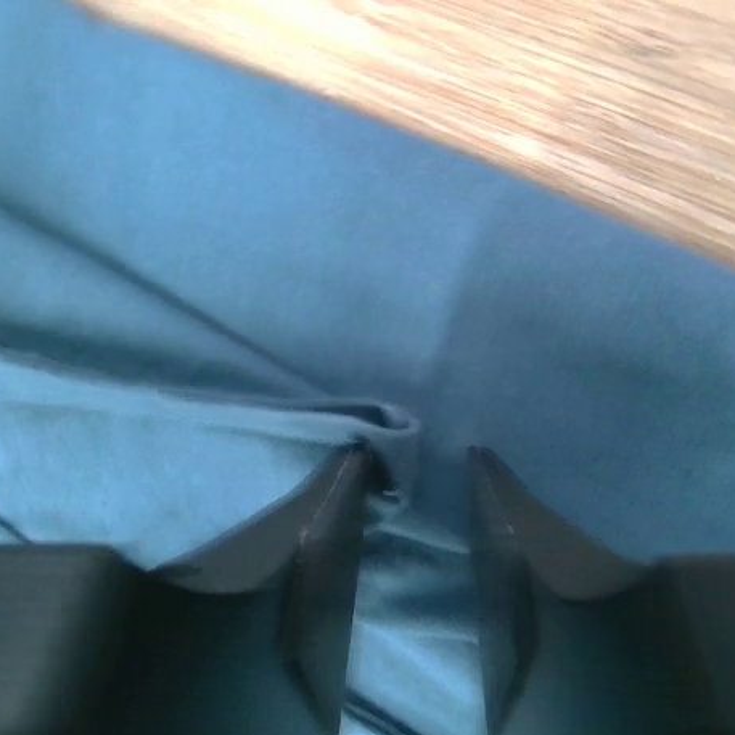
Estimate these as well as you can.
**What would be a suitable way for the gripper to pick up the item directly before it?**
Pinch a raised fold gently.

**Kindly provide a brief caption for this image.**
Gripper poised over folded blue cloth

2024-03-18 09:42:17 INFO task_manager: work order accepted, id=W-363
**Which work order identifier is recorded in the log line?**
W-363

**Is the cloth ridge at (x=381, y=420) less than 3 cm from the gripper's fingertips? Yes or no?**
Yes

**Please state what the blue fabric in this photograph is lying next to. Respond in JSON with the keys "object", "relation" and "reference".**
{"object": "blue fabric", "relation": "next to", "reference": "wooden surface"}

